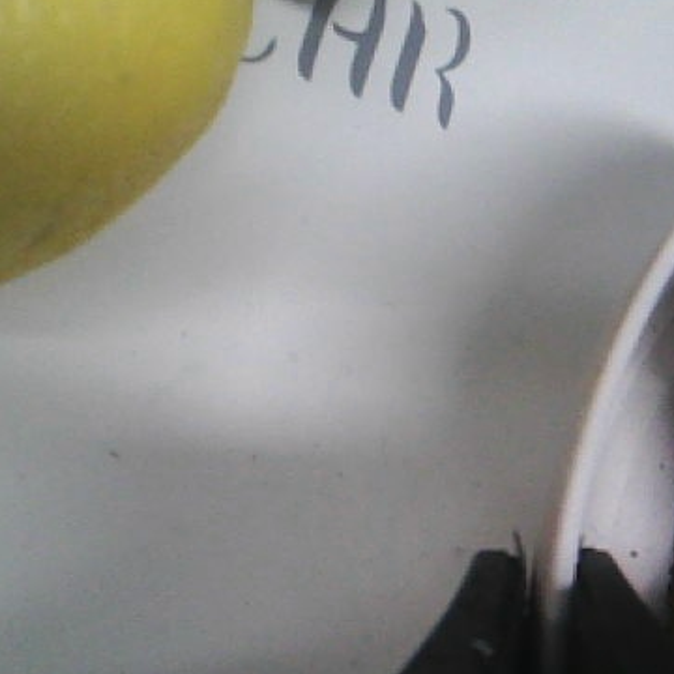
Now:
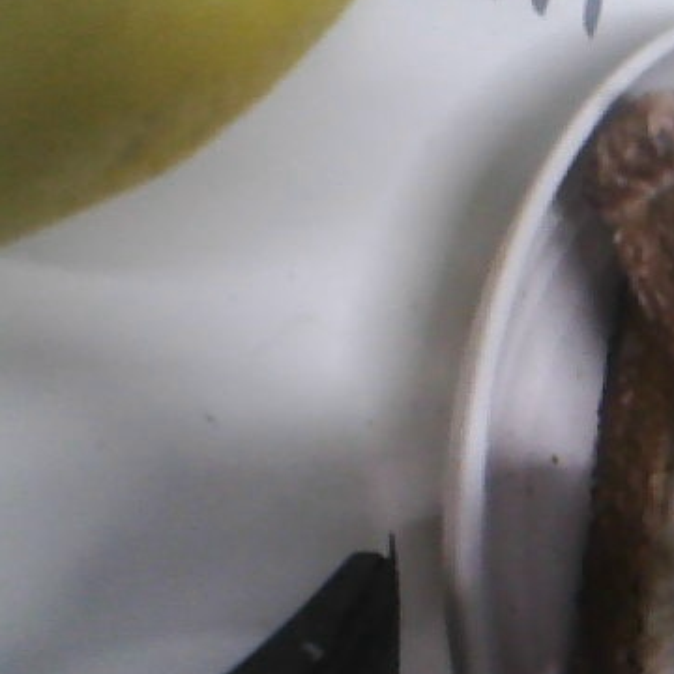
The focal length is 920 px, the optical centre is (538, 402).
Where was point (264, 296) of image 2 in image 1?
[161, 351]
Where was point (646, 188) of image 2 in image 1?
moved
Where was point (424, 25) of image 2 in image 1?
[297, 127]
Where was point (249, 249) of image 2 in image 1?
[147, 313]
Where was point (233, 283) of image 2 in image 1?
[133, 341]
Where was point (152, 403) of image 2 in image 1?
[64, 440]
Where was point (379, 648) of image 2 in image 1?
on the gripper
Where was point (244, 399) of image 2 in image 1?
[144, 436]
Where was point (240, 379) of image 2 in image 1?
[140, 419]
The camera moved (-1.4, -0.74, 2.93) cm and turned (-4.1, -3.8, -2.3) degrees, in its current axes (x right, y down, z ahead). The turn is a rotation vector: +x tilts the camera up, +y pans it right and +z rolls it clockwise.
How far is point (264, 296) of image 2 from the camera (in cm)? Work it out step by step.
In image 1: (161, 351)
Lens distortion: small
Without the rotation = (161, 351) rotated by (4.1, 3.8, 2.3) degrees = (232, 273)
Shift in x = 232 − 264 = -32 px
Pixels from centre = 232 − 538 = -306 px
Depth = (focal length × move right − pixels from centre × move ahead) / shift = (920 × (-1.4) − (-306) × 2.93) / (-32) = (-1288 − (-896.58)) / (-32) = -391.42 / (-32) = 12.2 cm
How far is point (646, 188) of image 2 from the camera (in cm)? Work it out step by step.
In image 1: it moved, so can't triangulate
Estimated depth ≈ 13.0 cm
